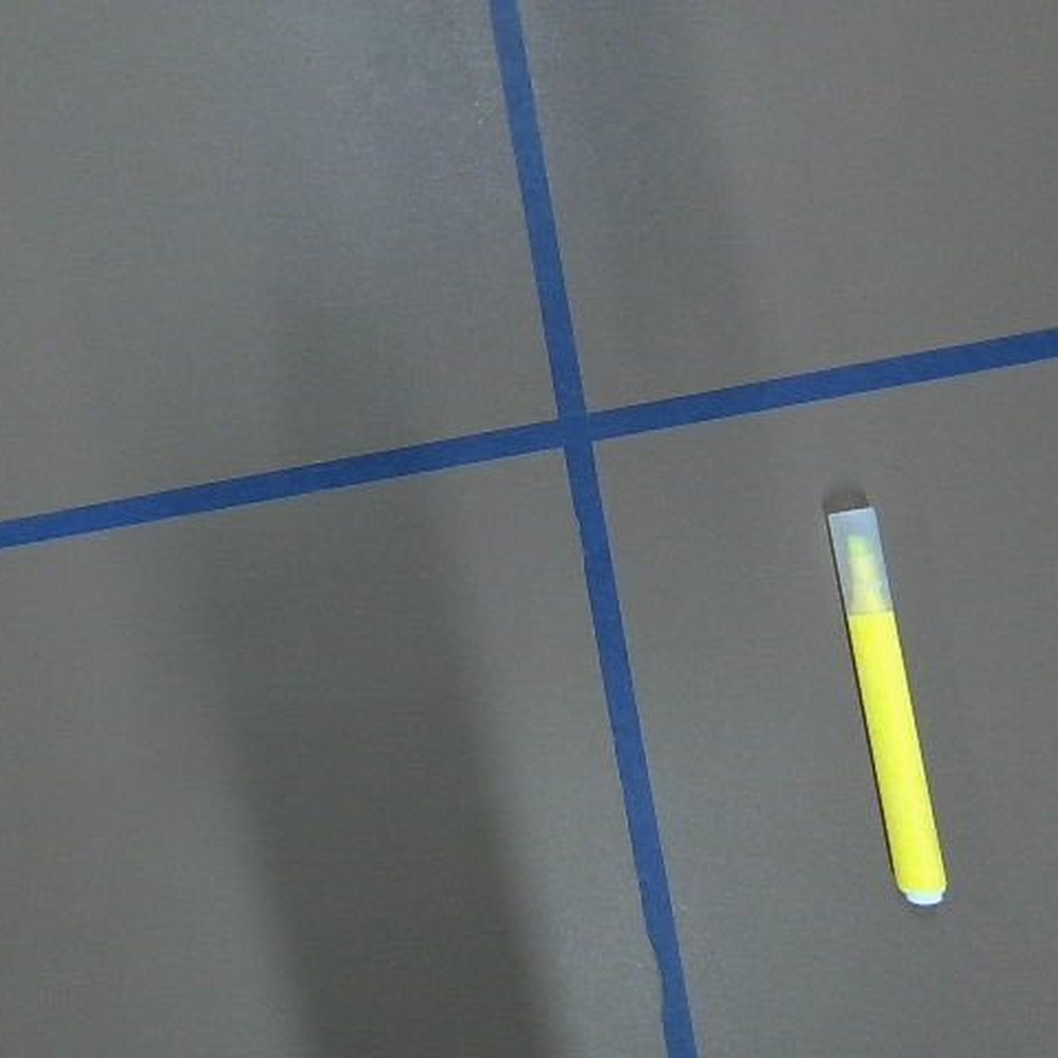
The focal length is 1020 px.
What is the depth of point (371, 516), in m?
0.369
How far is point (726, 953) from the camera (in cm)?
35.4
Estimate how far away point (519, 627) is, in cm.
36.3
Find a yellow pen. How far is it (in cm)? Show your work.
Pixel: (902, 781)
Opposite edges: (849, 512), (925, 904)
Size in pixels = √((925 − 849)² + (904 − 512)²) = 399 px
Real size ≈ 13.2 cm
Depth = focal length × real size / size in pixels = 1020 × 13.2 / 399 = 33.7 cm
